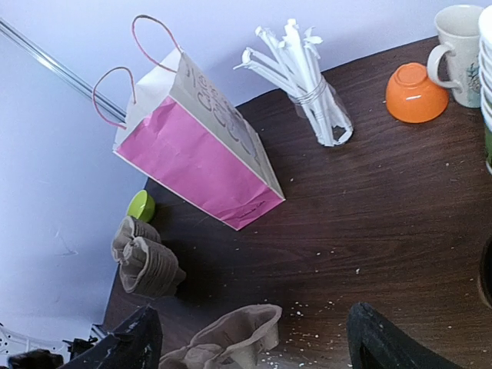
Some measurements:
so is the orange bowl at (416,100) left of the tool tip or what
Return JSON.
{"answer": false}

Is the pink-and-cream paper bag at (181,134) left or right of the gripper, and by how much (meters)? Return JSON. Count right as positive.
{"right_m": -0.088}

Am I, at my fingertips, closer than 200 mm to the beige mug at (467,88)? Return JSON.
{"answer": false}

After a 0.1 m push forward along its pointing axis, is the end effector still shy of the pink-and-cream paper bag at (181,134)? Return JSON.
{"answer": true}

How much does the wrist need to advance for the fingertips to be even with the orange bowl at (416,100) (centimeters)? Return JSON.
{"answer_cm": 29.4}

